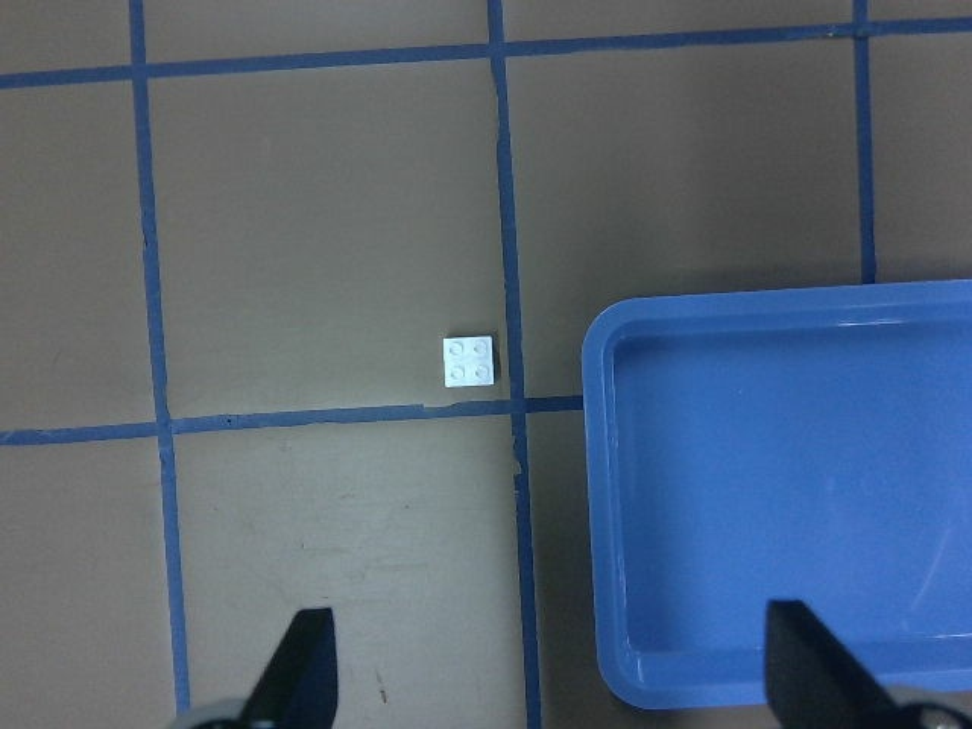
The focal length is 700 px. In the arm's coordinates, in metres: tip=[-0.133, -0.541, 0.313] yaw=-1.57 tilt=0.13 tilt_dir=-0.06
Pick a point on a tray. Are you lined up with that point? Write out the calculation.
Tray: at (781, 433)
Going straight down, the gripper lands at: (509, 458)
Error right in the image ≈ 0.184 m
Error up in the image ≈ 0.014 m
Image right, in the arm's axes = (cos(yaw), sin(yaw)) = (cos(-1.57), sin(-1.57)) = (0.001, -1.000)
Image up, in the arm's axes = (-sin(yaw), cos(yaw)) = (1.000, 0.001)
Move = error right × image right + error up × image up = 0.184 × (0.001, -1.000) + 0.014 × (1.000, 0.001) = (0.014, -0.184) m
Target = tip + move = (-0.133, -0.541) + (0.014, -0.184) = (-0.119, -0.725) m
Distance to move = √(0.014² + (-0.184)²) = 0.185 m
Lined up (within 0.02 m)? 0.185 ≥ 0.02, so no
